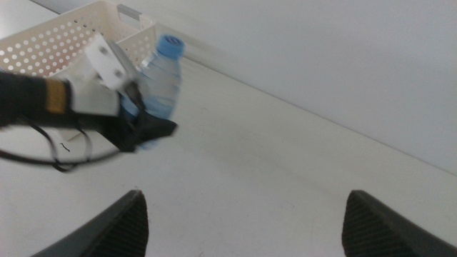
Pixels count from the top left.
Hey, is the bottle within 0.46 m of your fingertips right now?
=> Yes.
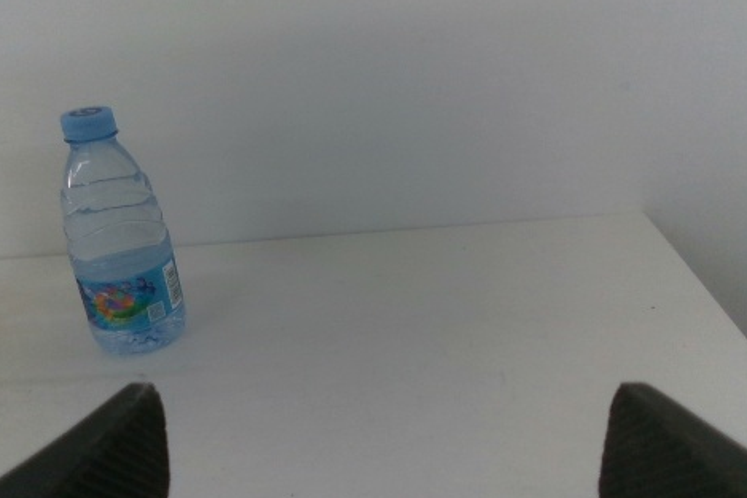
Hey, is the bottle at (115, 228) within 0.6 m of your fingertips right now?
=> Yes.
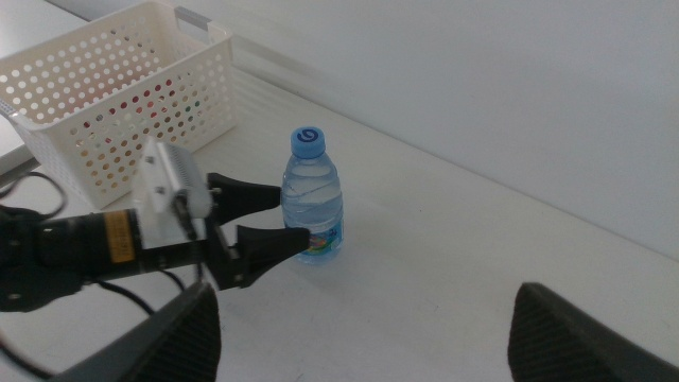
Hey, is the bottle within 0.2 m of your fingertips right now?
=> No.
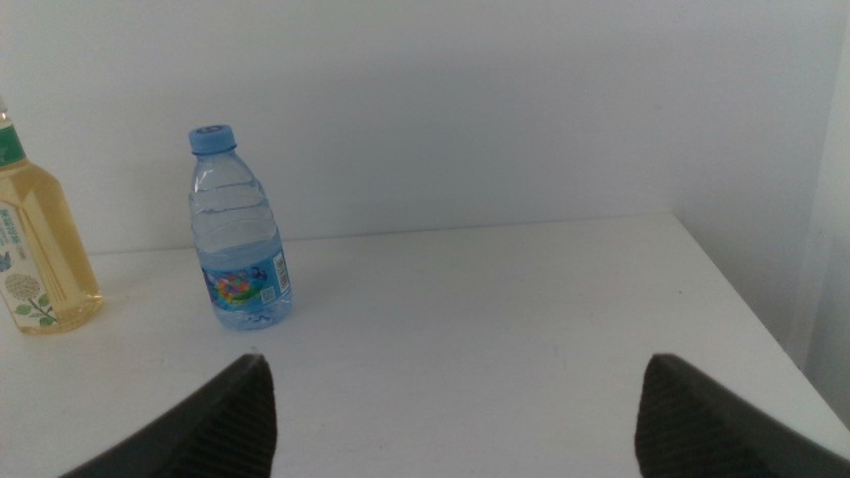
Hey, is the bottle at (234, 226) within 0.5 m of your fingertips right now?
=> Yes.
